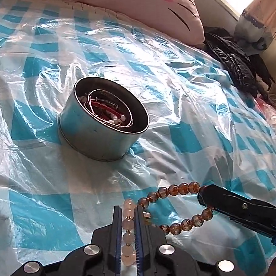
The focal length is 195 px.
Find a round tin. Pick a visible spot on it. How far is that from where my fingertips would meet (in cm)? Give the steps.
Where the fingertips would meet: pixel (124, 213), depth ≈ 13.1 cm
Round tin: pixel (101, 137), depth ≈ 19.2 cm
Forward = object depth - fingertip depth = 19.2 - 13.1 = 6.1 cm
Right of the fingertips ≈ -2.3 cm
Down from the fingertips ≈ -6.0 cm
Distance = sqrt(forward^2 + right^2 + down^2) = sqrt(6.1^2 + (-2.3)^2 + (-6.0)^2) = 8.9 cm
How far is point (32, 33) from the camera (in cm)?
33.9
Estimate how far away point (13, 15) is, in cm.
36.7
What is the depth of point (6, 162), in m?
0.148
